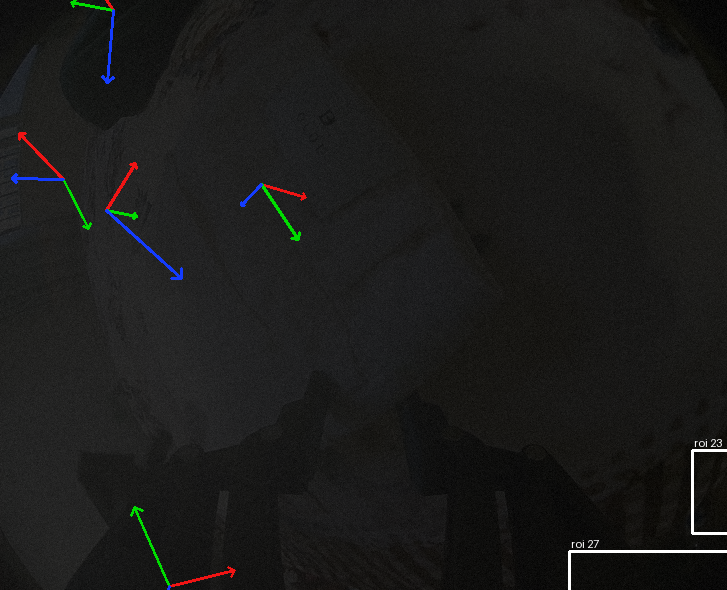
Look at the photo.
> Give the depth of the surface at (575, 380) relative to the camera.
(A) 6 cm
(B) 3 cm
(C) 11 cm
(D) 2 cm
C
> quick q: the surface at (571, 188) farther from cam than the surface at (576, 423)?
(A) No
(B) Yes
A
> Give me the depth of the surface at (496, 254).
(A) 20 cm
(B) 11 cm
B
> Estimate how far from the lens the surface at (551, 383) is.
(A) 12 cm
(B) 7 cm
A
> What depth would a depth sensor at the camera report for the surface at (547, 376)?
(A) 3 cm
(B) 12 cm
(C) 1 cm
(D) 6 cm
B
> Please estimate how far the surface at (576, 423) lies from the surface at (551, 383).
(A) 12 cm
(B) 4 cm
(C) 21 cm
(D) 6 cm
B
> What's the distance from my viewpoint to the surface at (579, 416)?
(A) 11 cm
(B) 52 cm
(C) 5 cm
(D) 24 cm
A
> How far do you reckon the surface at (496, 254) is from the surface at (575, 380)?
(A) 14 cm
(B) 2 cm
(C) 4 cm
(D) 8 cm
D
